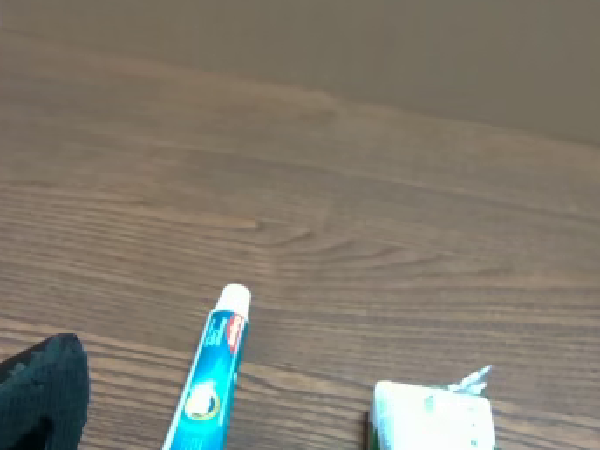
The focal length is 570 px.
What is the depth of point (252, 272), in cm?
35.7
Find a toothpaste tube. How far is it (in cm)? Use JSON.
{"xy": [201, 426], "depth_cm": 24.4}
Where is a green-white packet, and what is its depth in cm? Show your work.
Pixel: (429, 438)
Edge pixels: (370, 421), (490, 421)
Size in pixels = 490 - 370 = 120 px
Real size ≈ 5.5 cm
Depth = focal length × real size / size in pixels = 570 × 5.5 / 120 = 26.1 cm
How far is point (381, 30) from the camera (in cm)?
58.2
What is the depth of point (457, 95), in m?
0.612
